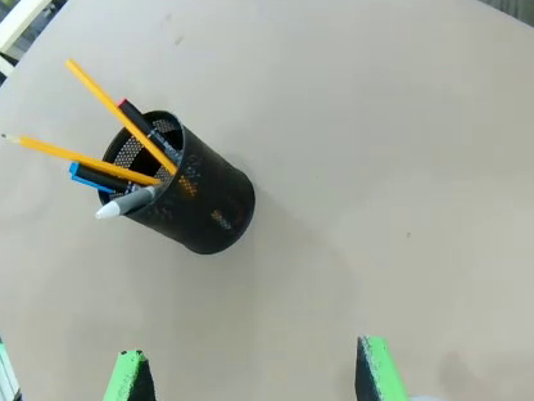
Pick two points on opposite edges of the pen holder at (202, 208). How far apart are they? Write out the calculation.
True span ≈ 12.5 cm
Edge pixels: (114, 137), (238, 238)
Span in pixels = √((238 - 114)² + (238 - 137)²) = 160 px
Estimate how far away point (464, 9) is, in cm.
32.8
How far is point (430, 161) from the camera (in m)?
0.314
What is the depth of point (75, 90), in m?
0.569
